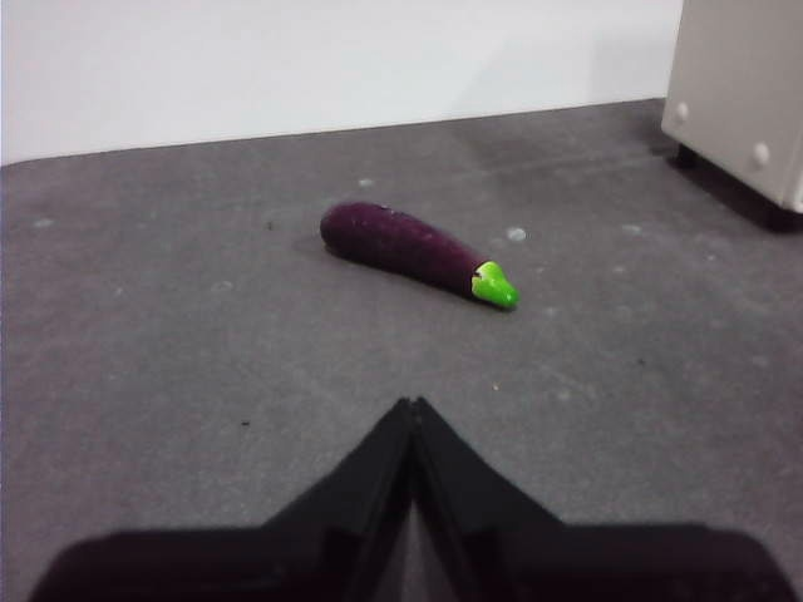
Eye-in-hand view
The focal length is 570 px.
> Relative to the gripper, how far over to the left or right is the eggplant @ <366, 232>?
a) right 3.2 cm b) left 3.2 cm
b)
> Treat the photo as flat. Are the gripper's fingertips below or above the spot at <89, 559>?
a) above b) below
a)
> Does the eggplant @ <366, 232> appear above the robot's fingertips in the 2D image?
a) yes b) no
a)
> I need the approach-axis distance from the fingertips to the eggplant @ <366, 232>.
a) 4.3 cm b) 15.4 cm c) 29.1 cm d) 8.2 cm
c)
